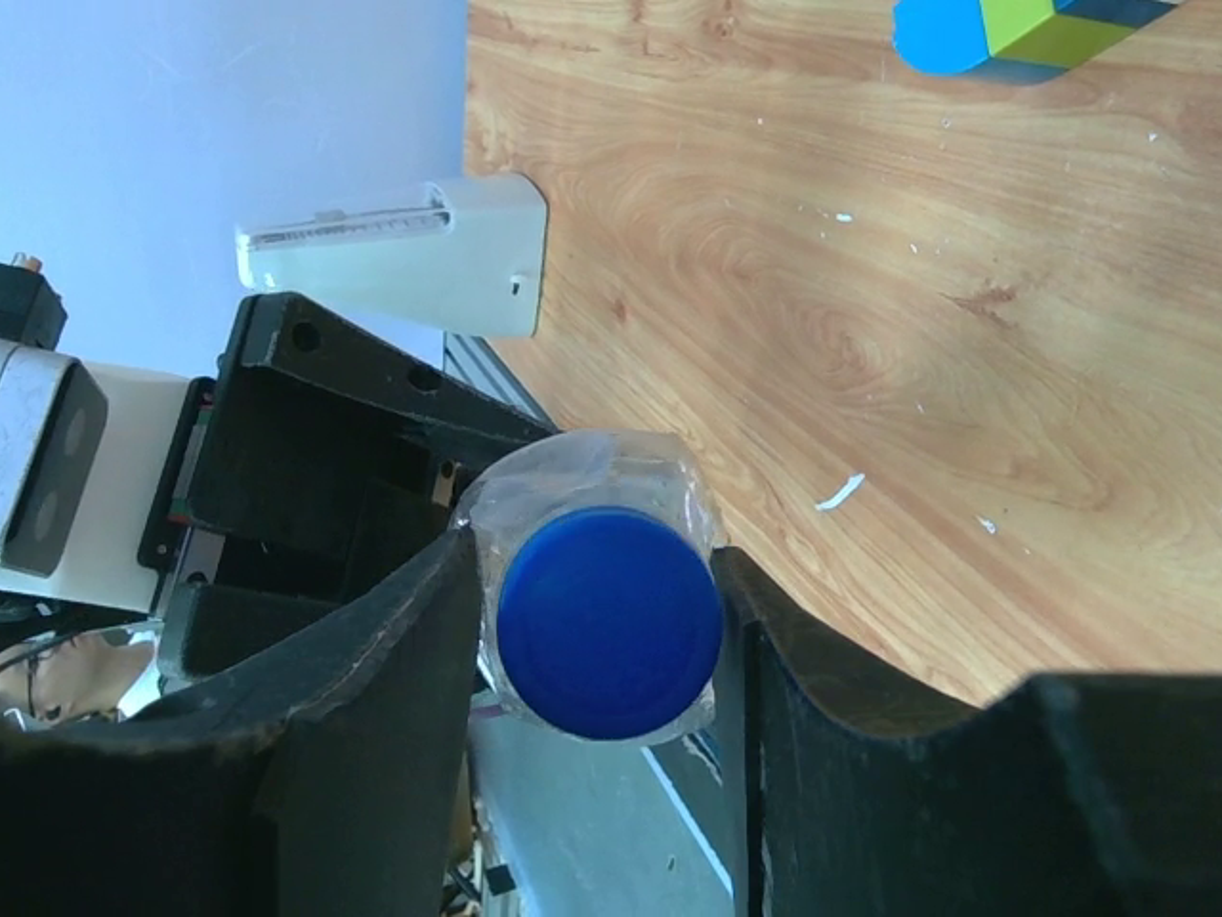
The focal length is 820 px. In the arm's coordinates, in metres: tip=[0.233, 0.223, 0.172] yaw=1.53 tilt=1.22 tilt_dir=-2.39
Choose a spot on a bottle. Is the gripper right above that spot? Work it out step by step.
Bottle: pixel (560, 597)
Going straight down, the gripper lands at: (1129, 475)
Offset right in the picture: about 0.028 m, ignoring height (the point only appears left of the landing spot because of the viewpoint)
Offset up in the picture: about 0.003 m
Picture right, in the arm's axes = (cos(yaw), sin(yaw)) = (cos(1.53), sin(1.53)) = (0.041, 0.999)
Picture up, in the arm's axes = (-sin(yaw), cos(yaw)) = (-0.999, 0.041)
Move = offset right * picture right + offset up * picture up = 0.028 * (0.041, 0.999) + 0.003 * (-0.999, 0.041) = (-0.002, 0.028) m
New position = tip + move = (0.233, 0.223) + (-0.002, 0.028) = (0.231, 0.251) m
Distance to move = sqrt((-0.002)^2 + 0.028^2) = 0.028 m
Lined up (within 0.02 m)? 0.028 >= 0.02, so no
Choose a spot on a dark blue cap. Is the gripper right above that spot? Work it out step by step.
Dark blue cap: pixel (610, 621)
Going straight down, the gripper lands at: (1129, 475)
Offset right in the picture: about 0.032 m, ignoring height (the point only appears left of the landing spot because of the viewpoint)
Offset up in the picture: about 0.000 m
Picture right, in the arm's axes = (cos(yaw), sin(yaw)) = (cos(1.53), sin(1.53)) = (0.041, 0.999)
Picture up, in the arm's axes = (-sin(yaw), cos(yaw)) = (-0.999, 0.041)
Move = offset right * picture right + offset up * picture up = 0.032 * (0.041, 0.999) + 0.000 * (-0.999, 0.041) = (0.001, 0.032) m
New position = tip + move = (0.233, 0.223) + (0.001, 0.032) = (0.234, 0.255) m
Distance to move = sqrt(0.001^2 + 0.032^2) = 0.032 m
Lined up (within 0.02 m)? 0.032 >= 0.02, so no
